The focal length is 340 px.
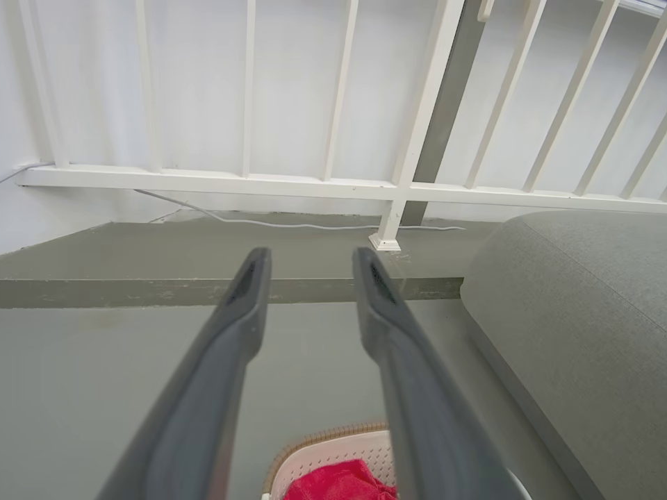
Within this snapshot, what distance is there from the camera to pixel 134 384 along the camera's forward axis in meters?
0.55

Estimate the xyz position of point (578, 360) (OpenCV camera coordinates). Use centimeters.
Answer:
(33.9, 15.3, 49.8)

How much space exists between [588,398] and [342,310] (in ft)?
1.51

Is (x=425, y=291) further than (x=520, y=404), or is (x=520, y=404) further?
(x=425, y=291)

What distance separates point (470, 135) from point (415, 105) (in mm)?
361

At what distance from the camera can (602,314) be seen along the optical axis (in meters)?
0.48

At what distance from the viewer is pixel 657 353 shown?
1.376 feet

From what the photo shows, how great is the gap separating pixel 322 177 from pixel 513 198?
1.746ft

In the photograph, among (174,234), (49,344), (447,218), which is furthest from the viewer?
(447,218)

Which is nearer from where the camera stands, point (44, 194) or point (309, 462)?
point (309, 462)

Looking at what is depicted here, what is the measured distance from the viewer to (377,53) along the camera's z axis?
0.90 m

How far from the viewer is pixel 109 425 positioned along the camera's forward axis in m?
0.49

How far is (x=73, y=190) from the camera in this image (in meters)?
0.71

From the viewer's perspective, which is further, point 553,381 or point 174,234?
point 174,234

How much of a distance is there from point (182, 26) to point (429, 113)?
0.61 m

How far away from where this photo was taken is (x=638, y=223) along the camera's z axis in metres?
0.62

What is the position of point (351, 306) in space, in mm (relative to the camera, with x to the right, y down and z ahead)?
(41, 134, 821)

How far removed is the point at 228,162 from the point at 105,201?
13.14 inches

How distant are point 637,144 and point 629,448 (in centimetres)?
100.2

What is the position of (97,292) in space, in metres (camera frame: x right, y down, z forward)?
(-0.485, 0.089, 0.654)

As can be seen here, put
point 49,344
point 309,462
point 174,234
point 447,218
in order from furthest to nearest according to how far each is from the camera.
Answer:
1. point 447,218
2. point 174,234
3. point 49,344
4. point 309,462

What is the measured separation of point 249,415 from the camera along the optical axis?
550 mm

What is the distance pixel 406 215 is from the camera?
109.9 centimetres
